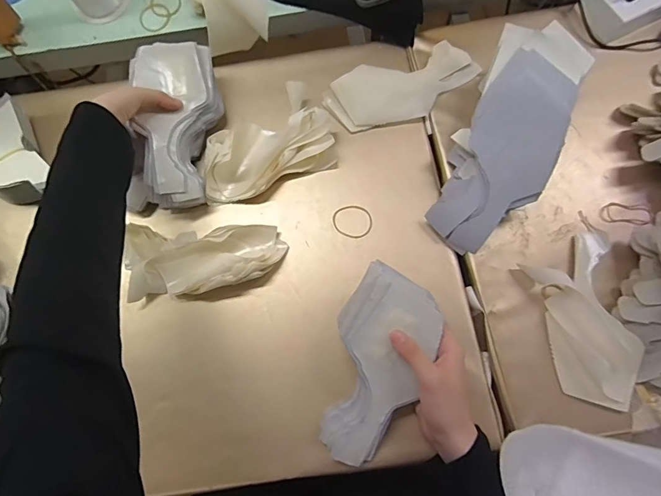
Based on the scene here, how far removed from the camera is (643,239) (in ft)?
1.53

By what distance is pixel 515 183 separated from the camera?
47.2cm

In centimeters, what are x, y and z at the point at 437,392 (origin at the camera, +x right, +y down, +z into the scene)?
(9.9, 13.4, 39.7)

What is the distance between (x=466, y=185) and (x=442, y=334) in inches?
6.74

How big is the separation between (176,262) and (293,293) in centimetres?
14.1

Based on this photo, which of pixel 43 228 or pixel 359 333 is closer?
pixel 43 228

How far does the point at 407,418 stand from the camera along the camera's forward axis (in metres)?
0.45

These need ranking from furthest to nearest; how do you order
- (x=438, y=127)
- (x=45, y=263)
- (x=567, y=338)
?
(x=438, y=127) → (x=567, y=338) → (x=45, y=263)

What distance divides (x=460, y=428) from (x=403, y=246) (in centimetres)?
20.2

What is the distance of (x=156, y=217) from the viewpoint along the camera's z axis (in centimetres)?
52.0

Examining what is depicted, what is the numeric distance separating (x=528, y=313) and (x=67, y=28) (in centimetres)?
69.1

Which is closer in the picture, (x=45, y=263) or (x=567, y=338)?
(x=45, y=263)

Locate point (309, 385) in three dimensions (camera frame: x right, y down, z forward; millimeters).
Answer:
(-24, 154, 470)

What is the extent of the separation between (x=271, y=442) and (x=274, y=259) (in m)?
0.20

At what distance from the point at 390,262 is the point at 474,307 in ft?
0.35

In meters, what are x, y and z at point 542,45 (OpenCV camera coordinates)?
(0.233, -0.223, 0.478)

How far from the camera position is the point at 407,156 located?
0.54m

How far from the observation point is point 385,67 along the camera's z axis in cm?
57.7

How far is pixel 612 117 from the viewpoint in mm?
539

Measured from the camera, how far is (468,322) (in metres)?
0.48

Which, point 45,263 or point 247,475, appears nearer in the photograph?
point 45,263

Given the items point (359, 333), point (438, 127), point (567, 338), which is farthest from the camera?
point (438, 127)

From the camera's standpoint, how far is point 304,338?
479 millimetres
